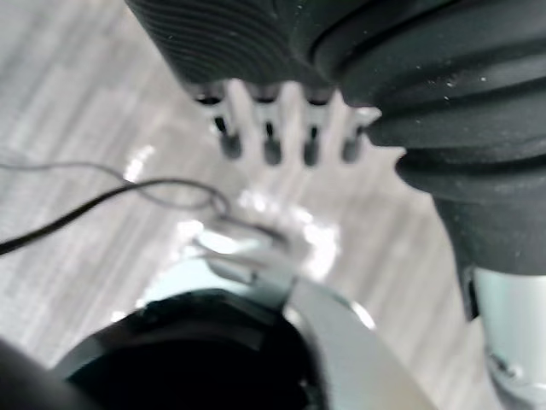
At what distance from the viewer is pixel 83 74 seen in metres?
0.558

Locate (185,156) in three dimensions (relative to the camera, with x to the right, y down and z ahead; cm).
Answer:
(-21.3, -12.9, 57.9)

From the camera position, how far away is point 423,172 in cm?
6.1

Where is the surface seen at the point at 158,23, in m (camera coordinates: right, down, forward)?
(-0.034, -0.053, 0.071)

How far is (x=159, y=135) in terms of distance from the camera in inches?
22.57

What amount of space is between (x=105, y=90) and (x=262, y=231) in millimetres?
461

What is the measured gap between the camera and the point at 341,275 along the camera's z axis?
0.620 meters

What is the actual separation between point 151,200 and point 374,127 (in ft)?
1.943

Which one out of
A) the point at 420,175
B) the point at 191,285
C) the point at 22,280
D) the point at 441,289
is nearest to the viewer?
the point at 420,175

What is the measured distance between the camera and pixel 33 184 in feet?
1.779

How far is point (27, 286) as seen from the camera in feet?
1.765

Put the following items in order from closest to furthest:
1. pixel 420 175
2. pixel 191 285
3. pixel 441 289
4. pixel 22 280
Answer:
pixel 420 175, pixel 191 285, pixel 22 280, pixel 441 289

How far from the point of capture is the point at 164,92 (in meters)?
0.575

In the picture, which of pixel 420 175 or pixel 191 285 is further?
pixel 191 285

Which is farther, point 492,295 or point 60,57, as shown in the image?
point 60,57

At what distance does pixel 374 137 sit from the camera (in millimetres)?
65

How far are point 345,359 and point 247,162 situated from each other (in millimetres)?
513

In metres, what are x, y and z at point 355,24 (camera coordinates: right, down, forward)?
(0.014, -0.036, 0.049)

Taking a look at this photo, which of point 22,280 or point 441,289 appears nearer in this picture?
point 22,280

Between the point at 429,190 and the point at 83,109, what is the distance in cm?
71.2

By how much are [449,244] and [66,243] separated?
34.69 inches

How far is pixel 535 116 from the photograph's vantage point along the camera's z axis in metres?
0.044

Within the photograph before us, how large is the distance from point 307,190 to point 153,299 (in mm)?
472
